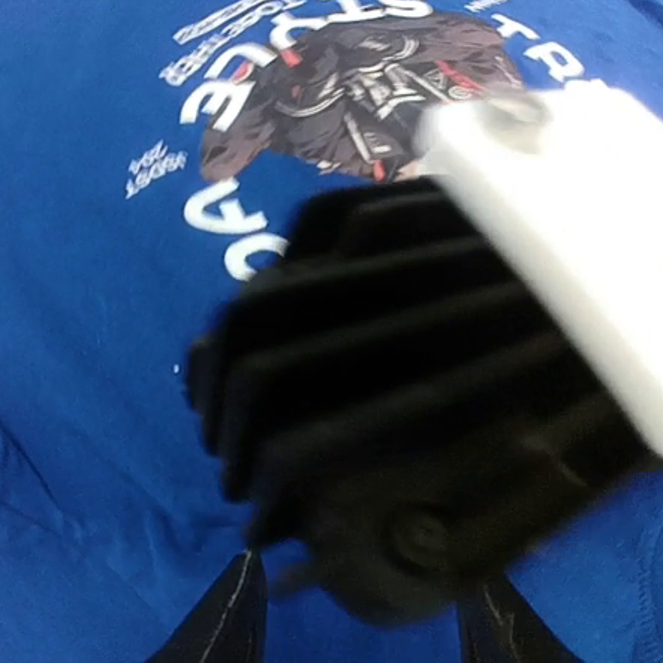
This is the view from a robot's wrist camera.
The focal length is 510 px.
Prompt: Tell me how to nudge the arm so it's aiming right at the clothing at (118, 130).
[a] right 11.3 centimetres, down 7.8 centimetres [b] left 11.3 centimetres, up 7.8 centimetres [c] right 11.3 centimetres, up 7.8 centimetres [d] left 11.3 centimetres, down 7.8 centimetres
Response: b

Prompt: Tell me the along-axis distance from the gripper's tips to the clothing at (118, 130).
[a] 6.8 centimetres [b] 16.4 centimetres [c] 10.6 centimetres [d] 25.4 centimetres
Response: b

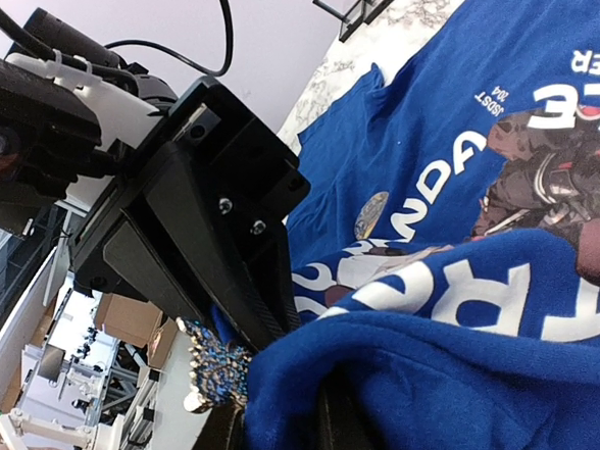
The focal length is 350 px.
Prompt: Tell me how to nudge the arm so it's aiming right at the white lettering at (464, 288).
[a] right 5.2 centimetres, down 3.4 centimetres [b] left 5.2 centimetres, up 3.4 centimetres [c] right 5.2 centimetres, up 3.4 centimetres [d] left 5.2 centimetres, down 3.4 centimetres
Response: c

